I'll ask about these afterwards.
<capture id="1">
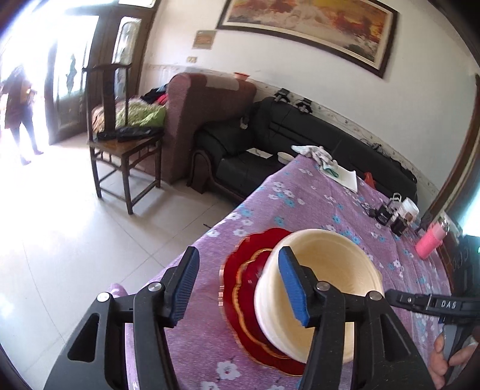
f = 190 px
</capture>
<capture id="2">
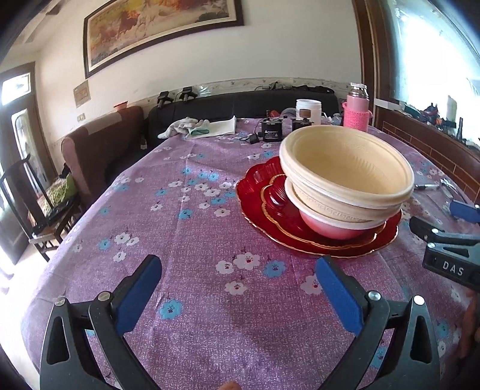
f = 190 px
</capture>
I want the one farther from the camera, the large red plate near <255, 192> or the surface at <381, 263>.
large red plate near <255, 192>
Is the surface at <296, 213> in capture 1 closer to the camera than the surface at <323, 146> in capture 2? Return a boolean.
false
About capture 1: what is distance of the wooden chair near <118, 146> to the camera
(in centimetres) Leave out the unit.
92.0
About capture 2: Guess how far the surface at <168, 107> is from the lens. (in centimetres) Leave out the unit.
146.0
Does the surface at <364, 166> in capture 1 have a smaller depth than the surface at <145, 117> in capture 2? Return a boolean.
true
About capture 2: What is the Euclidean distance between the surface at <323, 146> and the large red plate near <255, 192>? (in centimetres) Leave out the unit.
10.7
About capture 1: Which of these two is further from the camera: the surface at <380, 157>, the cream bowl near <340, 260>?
surface at <380, 157>
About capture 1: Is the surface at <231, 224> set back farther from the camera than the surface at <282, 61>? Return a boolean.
false
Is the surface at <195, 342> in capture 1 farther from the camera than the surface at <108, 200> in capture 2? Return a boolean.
false
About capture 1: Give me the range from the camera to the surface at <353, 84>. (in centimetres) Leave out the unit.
125.0
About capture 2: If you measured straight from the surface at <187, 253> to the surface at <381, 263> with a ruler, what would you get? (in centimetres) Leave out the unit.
21.8
